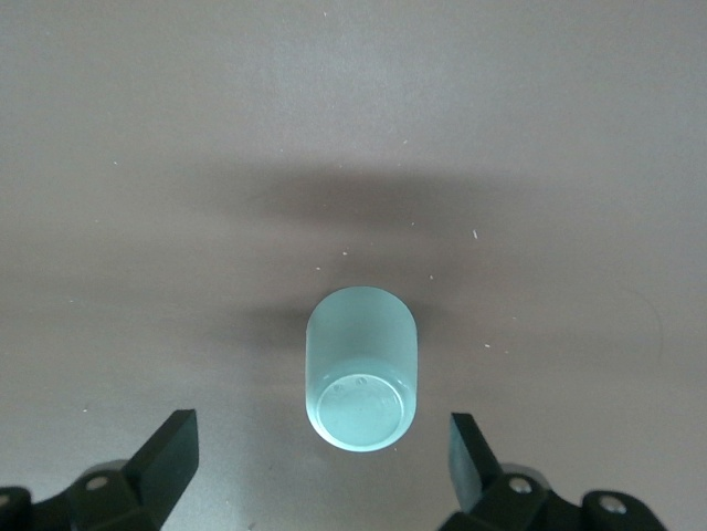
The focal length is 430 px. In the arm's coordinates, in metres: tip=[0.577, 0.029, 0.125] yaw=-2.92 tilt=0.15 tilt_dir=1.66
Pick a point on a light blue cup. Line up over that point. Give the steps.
Light blue cup: at (361, 331)
Going straight down, the gripper lands at: (336, 355)
Offset right in the image ≈ 0.013 m
Offset up in the image ≈ 0.004 m
Image right, in the arm's axes = (cos(yaw), sin(yaw)) = (cos(-2.92), sin(-2.92)) = (-0.976, -0.220)
Image up, in the arm's axes = (-sin(yaw), cos(yaw)) = (0.220, -0.976)
Move = offset right · image right + offset up · image up = 0.013 · (-0.976, -0.220) + 0.004 · (0.220, -0.976) = (-0.012, -0.007) m
New position = tip + move = (0.577, 0.029) + (-0.012, -0.007) = (0.565, 0.022) m
Length of the move = √((-0.012)² + (-0.007)²) = 0.014 m
Lined up already (within 0.02 m)? 0.014 < 0.02, so yes
